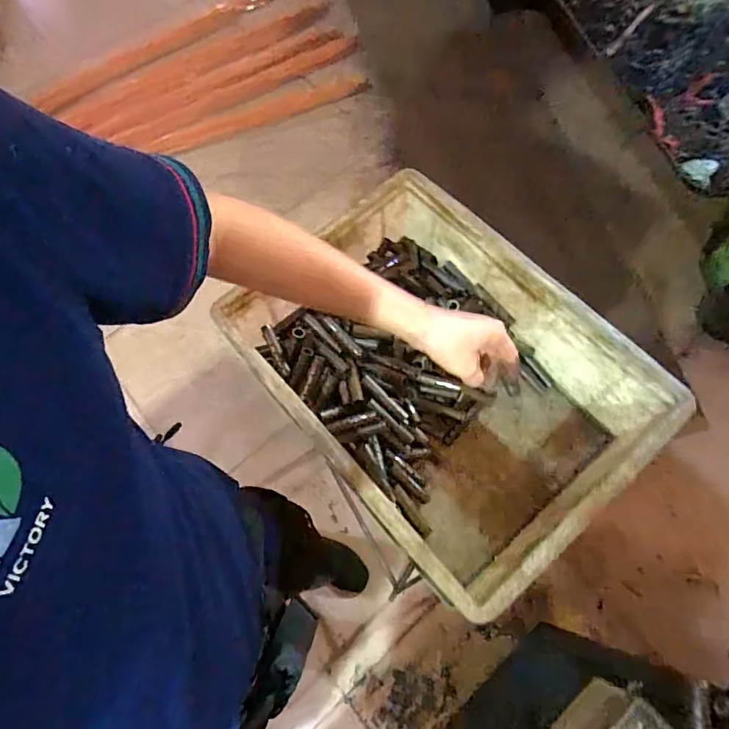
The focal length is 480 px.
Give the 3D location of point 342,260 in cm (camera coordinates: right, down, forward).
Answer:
(-1.9, -9.1, 42.1)

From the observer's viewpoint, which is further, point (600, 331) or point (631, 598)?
point (631, 598)

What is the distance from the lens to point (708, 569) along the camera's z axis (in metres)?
1.186

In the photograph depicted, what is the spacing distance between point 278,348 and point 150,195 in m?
0.415

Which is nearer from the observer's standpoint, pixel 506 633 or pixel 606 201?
pixel 506 633

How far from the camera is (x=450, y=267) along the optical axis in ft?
2.389

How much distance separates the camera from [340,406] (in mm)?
633

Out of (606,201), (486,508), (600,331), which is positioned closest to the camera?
(600,331)

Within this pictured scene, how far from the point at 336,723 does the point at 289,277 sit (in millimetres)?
1138

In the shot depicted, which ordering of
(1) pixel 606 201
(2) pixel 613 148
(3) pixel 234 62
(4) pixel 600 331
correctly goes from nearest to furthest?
(4) pixel 600 331 → (1) pixel 606 201 → (2) pixel 613 148 → (3) pixel 234 62

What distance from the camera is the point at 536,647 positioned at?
1.099 m

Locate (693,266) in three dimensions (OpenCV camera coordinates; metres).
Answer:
(0.980, -0.292, 1.433)

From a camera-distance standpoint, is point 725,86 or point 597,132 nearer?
point 725,86

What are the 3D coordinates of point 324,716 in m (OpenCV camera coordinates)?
(-0.092, 0.811, 1.110)

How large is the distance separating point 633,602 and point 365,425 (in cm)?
95.7

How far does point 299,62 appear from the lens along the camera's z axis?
2045 millimetres

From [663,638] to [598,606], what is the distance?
0.471ft

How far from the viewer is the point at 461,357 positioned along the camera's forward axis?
447 mm

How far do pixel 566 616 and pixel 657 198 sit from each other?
123.1cm

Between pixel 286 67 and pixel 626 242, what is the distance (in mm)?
1563

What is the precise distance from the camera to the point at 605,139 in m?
1.704

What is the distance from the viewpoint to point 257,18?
214.4 cm

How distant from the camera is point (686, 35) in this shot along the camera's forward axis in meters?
1.409
